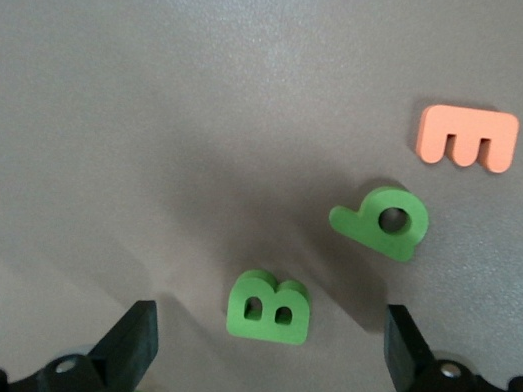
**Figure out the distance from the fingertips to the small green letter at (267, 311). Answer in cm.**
1.9 centimetres

